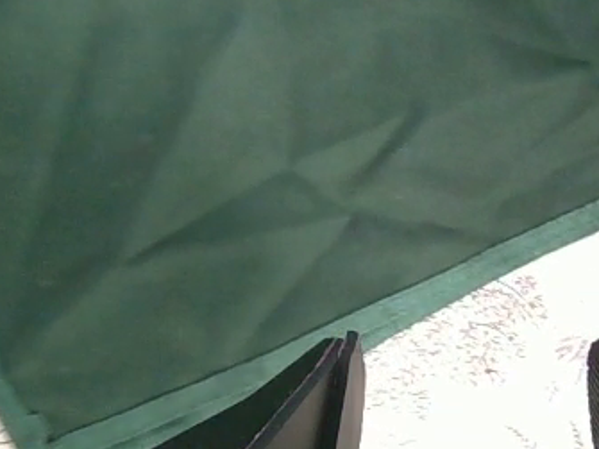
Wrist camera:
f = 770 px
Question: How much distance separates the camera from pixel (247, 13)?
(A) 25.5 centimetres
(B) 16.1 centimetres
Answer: (A) 25.5 centimetres

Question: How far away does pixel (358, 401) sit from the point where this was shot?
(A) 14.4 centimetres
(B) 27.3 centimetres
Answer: (A) 14.4 centimetres

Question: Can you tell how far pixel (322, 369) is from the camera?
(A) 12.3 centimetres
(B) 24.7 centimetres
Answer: (A) 12.3 centimetres

